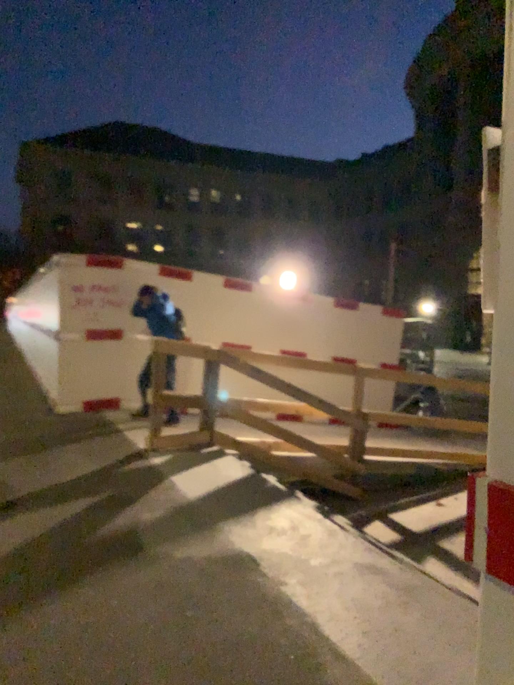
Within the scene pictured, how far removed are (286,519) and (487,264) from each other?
3.01 meters

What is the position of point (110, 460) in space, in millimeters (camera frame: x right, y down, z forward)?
(-1250, 1072, 4926)

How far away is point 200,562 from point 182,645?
75 cm

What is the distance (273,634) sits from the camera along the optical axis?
240 centimetres

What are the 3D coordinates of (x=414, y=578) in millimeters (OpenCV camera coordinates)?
(799, 1221, 2893)

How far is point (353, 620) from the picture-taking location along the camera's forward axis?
2510 millimetres

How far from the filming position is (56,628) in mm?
2469

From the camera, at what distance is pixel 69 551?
322cm

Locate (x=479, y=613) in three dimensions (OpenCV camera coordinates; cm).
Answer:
(35, 44, 91)

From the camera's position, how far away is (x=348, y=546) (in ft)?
10.8

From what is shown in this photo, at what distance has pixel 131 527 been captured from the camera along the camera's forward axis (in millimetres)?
3553

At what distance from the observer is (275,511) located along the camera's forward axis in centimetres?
380

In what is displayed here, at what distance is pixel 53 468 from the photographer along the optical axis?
15.3 feet

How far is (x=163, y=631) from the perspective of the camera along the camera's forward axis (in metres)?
2.43
